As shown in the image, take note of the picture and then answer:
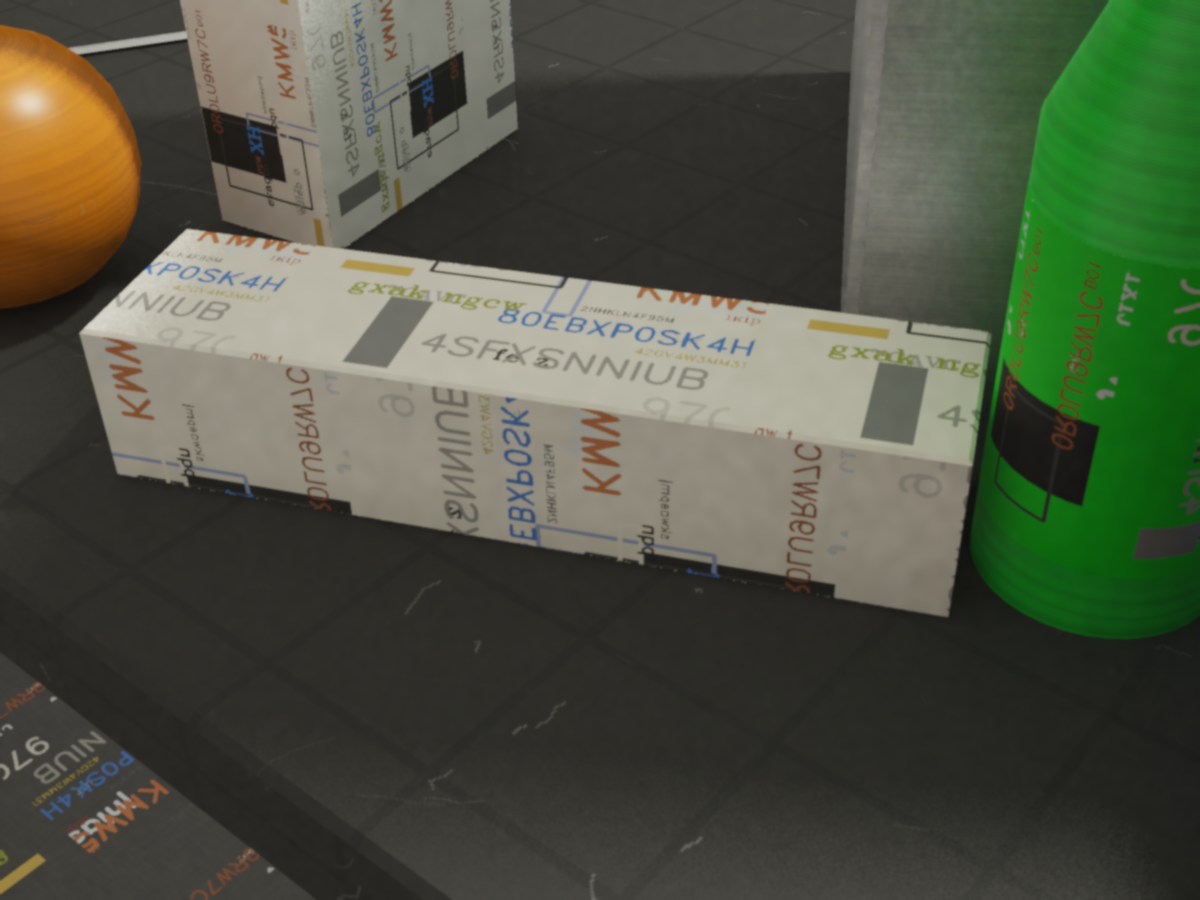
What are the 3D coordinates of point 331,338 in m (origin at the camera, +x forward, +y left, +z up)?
(0.299, 0.054, 0.022)

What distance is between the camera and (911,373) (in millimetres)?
285

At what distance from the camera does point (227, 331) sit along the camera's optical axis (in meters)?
0.302

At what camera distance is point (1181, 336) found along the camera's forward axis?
9.46 inches

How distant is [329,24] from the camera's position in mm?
372

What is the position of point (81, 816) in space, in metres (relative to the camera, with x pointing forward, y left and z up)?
(1.274, 0.441, -0.312)

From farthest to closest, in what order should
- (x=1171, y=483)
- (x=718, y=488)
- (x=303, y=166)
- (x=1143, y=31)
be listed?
(x=303, y=166) → (x=718, y=488) → (x=1171, y=483) → (x=1143, y=31)

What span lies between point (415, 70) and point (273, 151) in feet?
0.151

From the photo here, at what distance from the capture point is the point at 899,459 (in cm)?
26.6

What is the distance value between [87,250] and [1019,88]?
8.68 inches

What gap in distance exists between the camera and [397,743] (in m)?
0.263

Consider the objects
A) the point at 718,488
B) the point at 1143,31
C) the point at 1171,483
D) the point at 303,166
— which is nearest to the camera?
the point at 1143,31

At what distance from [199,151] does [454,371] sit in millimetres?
206

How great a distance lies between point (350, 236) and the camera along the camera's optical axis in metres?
0.405

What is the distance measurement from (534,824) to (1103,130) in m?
0.143

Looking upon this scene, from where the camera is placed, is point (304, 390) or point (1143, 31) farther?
point (304, 390)

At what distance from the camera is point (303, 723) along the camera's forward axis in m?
0.268

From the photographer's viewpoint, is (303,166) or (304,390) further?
(303,166)

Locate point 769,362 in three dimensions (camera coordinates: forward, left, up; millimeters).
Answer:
(289, -33, 17)

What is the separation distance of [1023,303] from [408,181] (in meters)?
0.211

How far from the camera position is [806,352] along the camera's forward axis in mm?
292

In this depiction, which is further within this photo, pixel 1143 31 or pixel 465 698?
pixel 465 698

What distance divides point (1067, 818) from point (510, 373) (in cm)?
12.7
